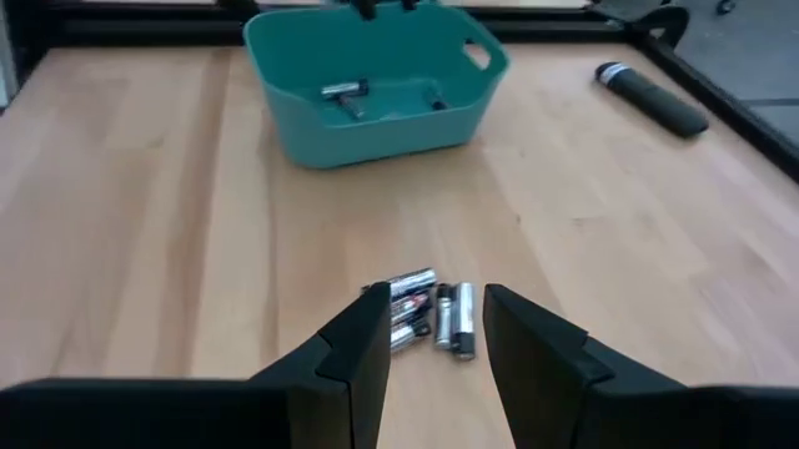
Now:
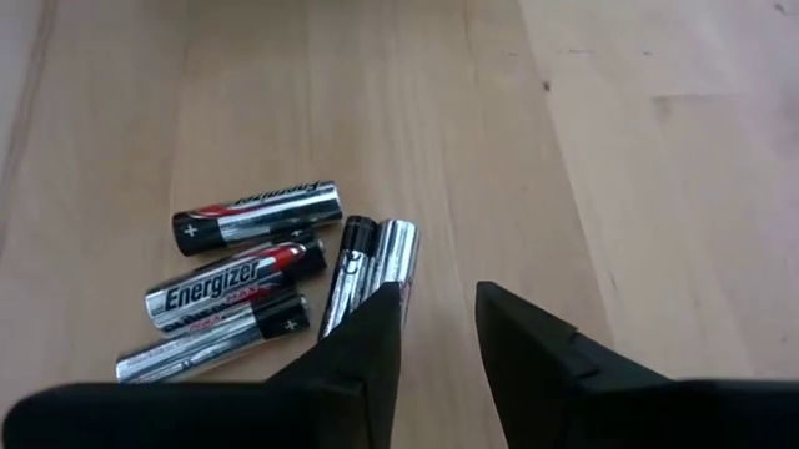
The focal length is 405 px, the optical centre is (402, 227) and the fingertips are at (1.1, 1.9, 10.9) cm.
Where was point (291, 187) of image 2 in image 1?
[411, 272]
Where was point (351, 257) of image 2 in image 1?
[443, 301]
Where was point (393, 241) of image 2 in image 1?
[463, 292]
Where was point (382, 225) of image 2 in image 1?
[455, 286]
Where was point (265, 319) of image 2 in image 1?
[415, 329]
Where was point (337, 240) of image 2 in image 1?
[435, 294]
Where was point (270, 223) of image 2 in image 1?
[405, 287]
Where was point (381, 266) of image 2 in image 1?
[460, 302]
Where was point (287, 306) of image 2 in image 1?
[421, 323]
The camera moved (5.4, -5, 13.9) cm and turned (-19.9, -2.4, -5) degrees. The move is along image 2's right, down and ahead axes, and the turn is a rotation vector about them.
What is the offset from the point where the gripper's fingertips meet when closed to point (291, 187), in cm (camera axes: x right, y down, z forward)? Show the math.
Same point in image 1: (411, 272)
Lens distortion: small
Without the rotation = (411, 272) rotated by (19.9, 2.4, 5) degrees = (431, 131)
Shift in x = 431 − 291 = 140 px
Pixels from centre = 431 − 402 = 29 px
Depth = (focal length × move right − pixels from centre × move ahead) / shift = (405 × 5.4 − 29 × 13.9) / 140 = (2187 − 403.1) / 140 = 1783.9 / 140 = 12.7 cm
Right of the camera = (x − centre x) × depth / focal length = (291 − 402) × 12.7 / 405 = -3.5 cm
Down from the camera = (y − centre y) × depth / focal length = (187 − 227) × 12.7 / 405 = -1.3 cm
From the fingertips = (right, down, depth) − fingertips = (-3.5, -1.3, 12.7) − (1.1, 1.9, 10.9) = (-4.6, -3.2, 1.8) cm
Between the fingers? no
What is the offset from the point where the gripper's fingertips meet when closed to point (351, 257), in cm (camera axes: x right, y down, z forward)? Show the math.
Same point in image 1: (443, 301)
Lens distortion: small
Without the rotation = (443, 301) rotated by (19.9, 2.4, 5) degrees = (460, 163)
Shift in x = 460 − 351 = 109 px
Pixels from centre = 460 − 402 = 58 px
Depth = (focal length × move right − pixels from centre × move ahead) / shift = (405 × 5.4 − 58 × 13.9) / 109 = (2187 − 806.2) / 109 = 1380.8 / 109 = 12.7 cm
Right of the camera = (x − centre x) × depth / focal length = (351 − 402) × 12.7 / 405 = -1.6 cm
Down from the camera = (y − centre y) × depth / focal length = (257 − 227) × 12.7 / 405 = 0.9 cm
From the fingertips = (right, down, depth) − fingertips = (-1.6, 0.9, 12.7) − (1.1, 1.9, 10.9) = (-2.7, -1.0, 1.8) cm
Between the fingers? no
